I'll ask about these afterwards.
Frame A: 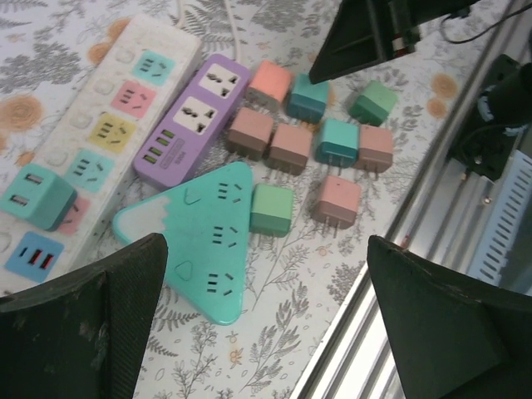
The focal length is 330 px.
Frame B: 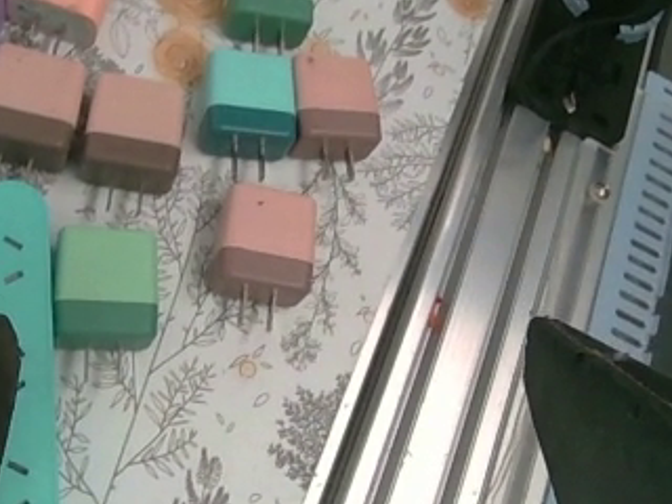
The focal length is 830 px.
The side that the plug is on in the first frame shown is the left.
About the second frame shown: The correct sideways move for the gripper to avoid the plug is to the right.
